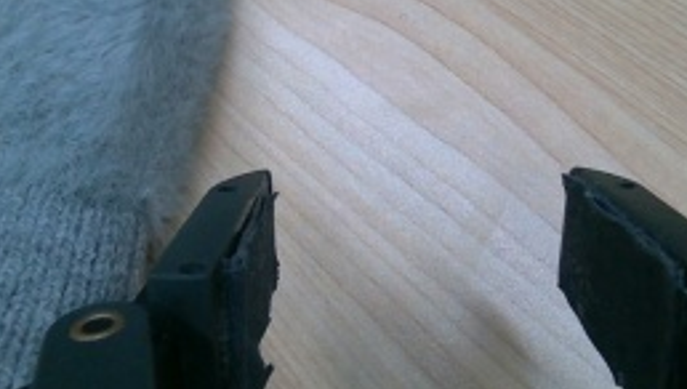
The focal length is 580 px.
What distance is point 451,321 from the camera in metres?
0.124

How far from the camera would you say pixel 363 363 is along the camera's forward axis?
12.1cm

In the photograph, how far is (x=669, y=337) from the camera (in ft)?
0.216

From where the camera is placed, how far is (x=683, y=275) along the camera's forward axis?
6.5cm

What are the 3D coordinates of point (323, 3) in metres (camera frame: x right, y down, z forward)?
(-0.006, -0.055, 0.166)

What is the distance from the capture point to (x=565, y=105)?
147 millimetres

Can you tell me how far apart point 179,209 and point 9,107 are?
3.7 centimetres

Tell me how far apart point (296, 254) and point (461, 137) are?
0.166ft

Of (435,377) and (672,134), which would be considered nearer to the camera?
(435,377)

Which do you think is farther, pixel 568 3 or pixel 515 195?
pixel 568 3

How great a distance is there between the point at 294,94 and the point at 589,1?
0.091m

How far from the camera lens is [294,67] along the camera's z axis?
0.156 m

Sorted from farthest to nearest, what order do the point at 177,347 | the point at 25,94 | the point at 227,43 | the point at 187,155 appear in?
the point at 227,43 → the point at 187,155 → the point at 25,94 → the point at 177,347

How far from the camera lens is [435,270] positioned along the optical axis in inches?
5.09

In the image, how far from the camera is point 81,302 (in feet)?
0.324

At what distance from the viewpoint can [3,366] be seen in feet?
0.274

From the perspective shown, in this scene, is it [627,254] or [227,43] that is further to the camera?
[227,43]

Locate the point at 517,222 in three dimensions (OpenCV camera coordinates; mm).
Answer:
(41, 6, 134)

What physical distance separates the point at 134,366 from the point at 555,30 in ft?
0.469

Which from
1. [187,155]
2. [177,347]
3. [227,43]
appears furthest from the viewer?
[227,43]

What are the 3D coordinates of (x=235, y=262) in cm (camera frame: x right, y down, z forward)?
(-1.3, 0.8, 7.4)

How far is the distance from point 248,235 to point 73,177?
4.5cm

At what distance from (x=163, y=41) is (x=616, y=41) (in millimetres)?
119
